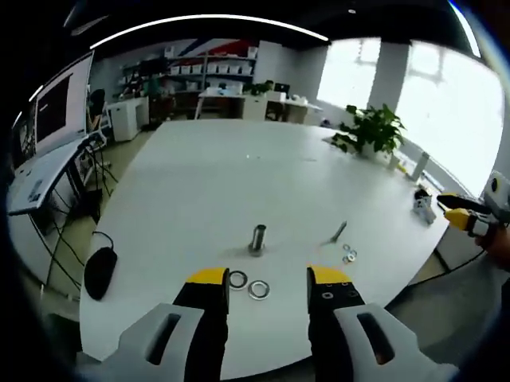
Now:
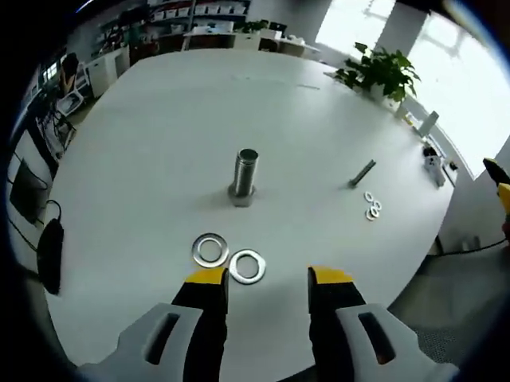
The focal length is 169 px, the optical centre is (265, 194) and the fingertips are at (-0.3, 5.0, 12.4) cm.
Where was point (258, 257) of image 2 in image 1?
[267, 286]
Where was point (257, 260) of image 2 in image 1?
[266, 287]
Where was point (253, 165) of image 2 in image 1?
[263, 233]
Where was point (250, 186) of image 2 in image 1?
[261, 244]
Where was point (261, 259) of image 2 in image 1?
[269, 286]
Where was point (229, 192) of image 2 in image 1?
[248, 247]
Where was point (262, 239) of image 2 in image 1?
[269, 275]
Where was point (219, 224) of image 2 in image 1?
[242, 266]
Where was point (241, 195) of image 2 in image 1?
[257, 249]
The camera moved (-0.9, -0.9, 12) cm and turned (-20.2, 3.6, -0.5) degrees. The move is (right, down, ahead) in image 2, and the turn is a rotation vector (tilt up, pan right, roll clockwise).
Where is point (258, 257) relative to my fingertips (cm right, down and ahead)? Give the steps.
Same point in image 1: (267, 286)
Lens distortion: too large to triangulate
Estimated depth: about 15.7 cm
Right of the camera: about -0.7 cm
Down from the camera: about 6.2 cm
From the fingertips = (right, down, depth) - fingertips = (-0.7, 6.2, 15.7) - (-0.3, 5.0, 12.4) = (-0.4, 1.2, 3.3) cm
Would closing now pinch that exact spot? no
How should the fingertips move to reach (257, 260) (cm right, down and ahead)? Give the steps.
Same point in image 1: (266, 287)
Lens distortion: too large to triangulate
Estimated depth: about 15.6 cm
Right of the camera: about -0.8 cm
Down from the camera: about 6.4 cm
From the fingertips = (right, down, depth) - fingertips = (-0.8, 6.4, 15.6) - (-0.3, 5.0, 12.4) = (-0.5, 1.4, 3.2) cm
Would closing now pinch that exact spot? no
